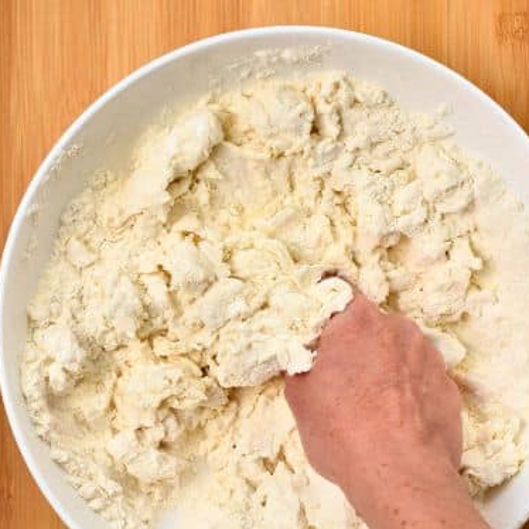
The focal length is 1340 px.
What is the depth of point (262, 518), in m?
0.694
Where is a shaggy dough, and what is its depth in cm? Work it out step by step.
Pixel: (256, 307)
Opposite edges: (48, 443), (494, 176)
Apparent span = sqrt((494 - 48)^2 + (443 - 176)^2) = 520 px
Real span: about 26.5 cm
Distance from the camera = focal length * real span / apparent span = 1340 * 26.5 / 520 = 68.3 cm
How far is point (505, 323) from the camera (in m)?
0.690
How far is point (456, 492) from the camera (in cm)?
60.5
